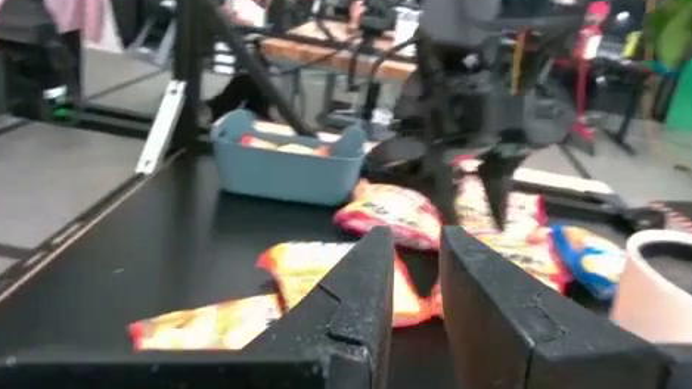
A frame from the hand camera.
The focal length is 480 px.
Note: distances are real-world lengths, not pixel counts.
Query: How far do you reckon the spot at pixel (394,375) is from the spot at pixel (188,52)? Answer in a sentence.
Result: Taking depth into account, the spot at pixel (394,375) and the spot at pixel (188,52) are 53.3 cm apart.
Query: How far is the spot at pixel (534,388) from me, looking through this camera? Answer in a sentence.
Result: The camera sees the spot at pixel (534,388) at a depth of 5.8 cm.
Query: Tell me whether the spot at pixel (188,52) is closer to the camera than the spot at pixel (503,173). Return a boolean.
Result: false
